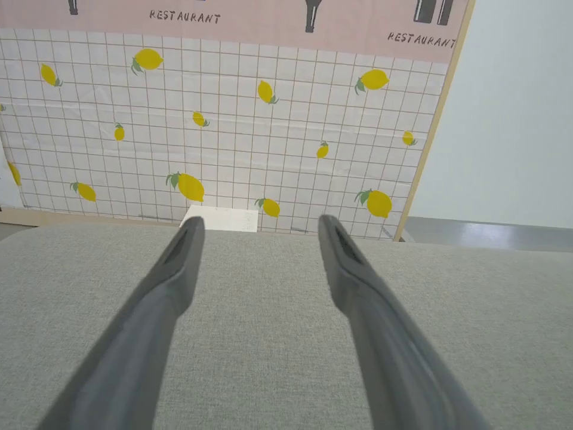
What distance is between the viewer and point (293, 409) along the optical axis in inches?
7.98

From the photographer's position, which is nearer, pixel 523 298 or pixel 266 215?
pixel 523 298

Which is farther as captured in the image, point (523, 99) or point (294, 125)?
point (523, 99)

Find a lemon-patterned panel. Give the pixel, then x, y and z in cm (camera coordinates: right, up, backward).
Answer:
[216,120], at (-19.4, 26.3, -78.3)

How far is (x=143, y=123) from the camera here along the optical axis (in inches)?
30.29

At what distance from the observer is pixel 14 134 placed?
2.443ft

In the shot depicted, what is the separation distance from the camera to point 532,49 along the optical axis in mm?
918

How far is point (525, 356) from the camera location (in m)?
0.273

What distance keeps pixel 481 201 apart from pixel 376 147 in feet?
1.922

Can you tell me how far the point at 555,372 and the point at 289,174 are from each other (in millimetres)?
701

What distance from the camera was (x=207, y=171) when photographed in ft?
2.796

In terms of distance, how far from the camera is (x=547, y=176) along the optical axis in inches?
44.84

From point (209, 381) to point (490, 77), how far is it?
1151mm

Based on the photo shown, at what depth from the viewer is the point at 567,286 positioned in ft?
1.284

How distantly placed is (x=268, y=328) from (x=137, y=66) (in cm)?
75.1

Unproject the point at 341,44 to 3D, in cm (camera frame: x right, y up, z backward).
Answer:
(13.6, 42.5, -72.8)

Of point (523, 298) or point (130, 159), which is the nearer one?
point (523, 298)

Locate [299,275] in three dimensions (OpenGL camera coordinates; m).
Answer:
(0.014, -0.067, -0.333)
